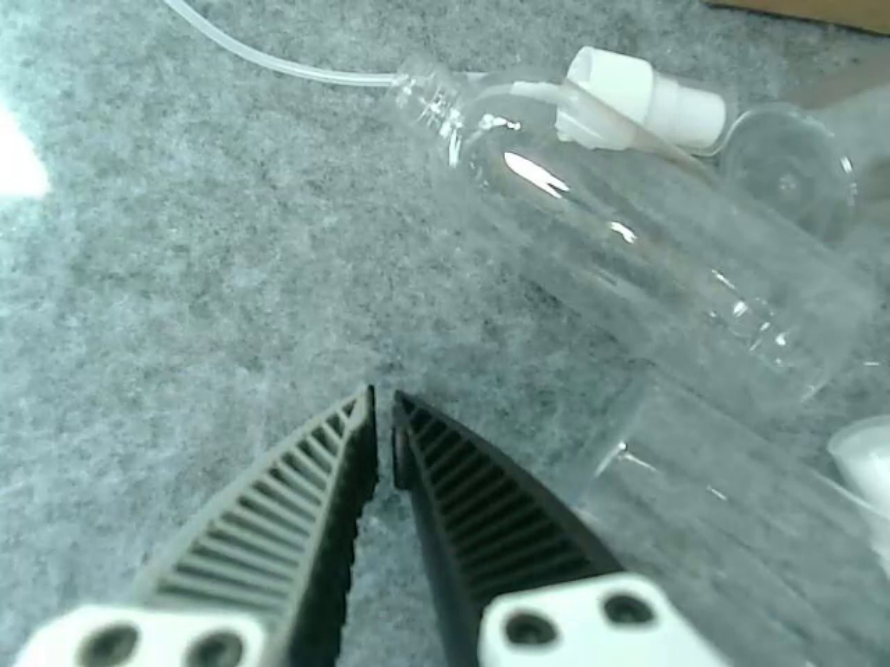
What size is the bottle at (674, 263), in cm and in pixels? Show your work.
Physical size ≈ 13.2 cm
Endpoints: (398, 79), (834, 370)
Size in pixels = sqrt((834 - 398)^2 + (370 - 79)^2) = 524 px
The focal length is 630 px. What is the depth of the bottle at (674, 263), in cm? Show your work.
Depth = focal length * physical size / size in pixels = 630 * 13.2 / 524 = 15.9 cm
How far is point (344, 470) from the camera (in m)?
0.108
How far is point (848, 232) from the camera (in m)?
0.162
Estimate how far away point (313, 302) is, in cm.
15.9
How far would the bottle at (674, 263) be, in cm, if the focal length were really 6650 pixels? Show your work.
Depth = focal length * physical size / size in pixels = 6650 * 13.2 / 524 = 167.5 cm
